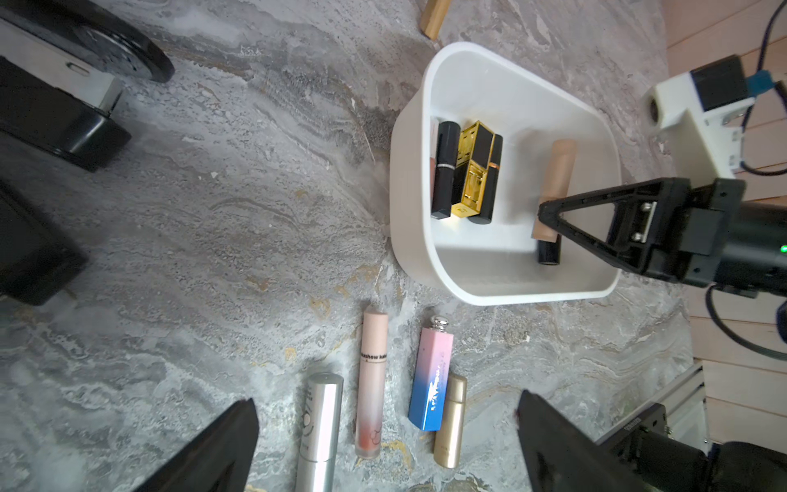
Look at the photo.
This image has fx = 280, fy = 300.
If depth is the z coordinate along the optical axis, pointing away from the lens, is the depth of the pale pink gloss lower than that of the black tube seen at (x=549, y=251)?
yes
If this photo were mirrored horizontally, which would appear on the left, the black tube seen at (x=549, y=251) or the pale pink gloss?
the black tube
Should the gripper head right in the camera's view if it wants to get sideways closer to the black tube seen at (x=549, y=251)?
yes
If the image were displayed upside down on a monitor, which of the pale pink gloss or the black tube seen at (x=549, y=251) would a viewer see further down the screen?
the black tube
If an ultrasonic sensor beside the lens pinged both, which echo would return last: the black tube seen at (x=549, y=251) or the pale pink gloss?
the black tube
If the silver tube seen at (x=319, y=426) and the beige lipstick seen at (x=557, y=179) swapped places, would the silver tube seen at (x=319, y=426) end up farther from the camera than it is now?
yes
